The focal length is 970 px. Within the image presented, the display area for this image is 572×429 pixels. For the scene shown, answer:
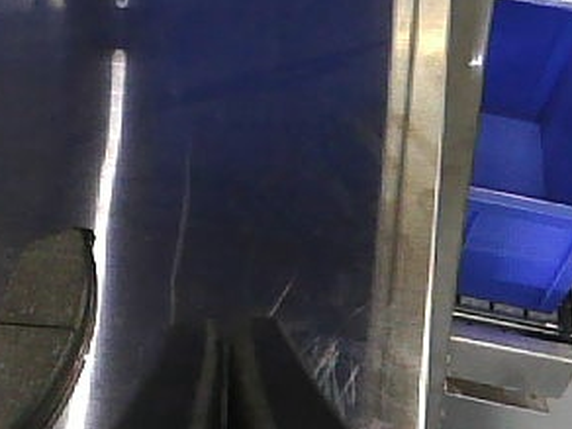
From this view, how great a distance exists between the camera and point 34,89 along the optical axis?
48.1cm

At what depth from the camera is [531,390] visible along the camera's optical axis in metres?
1.09

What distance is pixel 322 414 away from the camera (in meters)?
0.09

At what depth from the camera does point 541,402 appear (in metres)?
1.10

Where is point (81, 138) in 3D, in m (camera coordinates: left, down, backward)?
(0.098, -0.036, -0.455)

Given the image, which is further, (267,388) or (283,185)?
(283,185)

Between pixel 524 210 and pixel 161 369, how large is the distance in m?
0.88

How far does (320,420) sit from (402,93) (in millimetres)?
389

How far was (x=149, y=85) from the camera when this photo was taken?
48.1cm

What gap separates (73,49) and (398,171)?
0.620 feet

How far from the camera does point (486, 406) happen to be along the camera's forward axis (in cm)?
123.9

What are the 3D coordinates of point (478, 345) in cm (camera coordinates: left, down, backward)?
(-20.1, 13.7, -104.7)

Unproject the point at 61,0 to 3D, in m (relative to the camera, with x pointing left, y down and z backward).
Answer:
(0.127, -0.121, -0.533)

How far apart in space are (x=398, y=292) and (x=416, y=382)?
1.60 inches

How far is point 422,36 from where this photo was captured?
499 millimetres

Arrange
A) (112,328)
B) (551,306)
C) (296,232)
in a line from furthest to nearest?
(551,306) > (296,232) > (112,328)

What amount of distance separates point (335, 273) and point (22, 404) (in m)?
0.13

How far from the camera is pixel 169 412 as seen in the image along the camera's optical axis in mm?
92

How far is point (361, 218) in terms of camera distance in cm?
41.6

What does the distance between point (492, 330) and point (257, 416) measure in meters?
1.01

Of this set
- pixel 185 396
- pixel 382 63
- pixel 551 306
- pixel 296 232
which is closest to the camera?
pixel 185 396

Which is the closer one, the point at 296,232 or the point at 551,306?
the point at 296,232

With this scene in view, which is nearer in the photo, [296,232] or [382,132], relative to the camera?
[296,232]
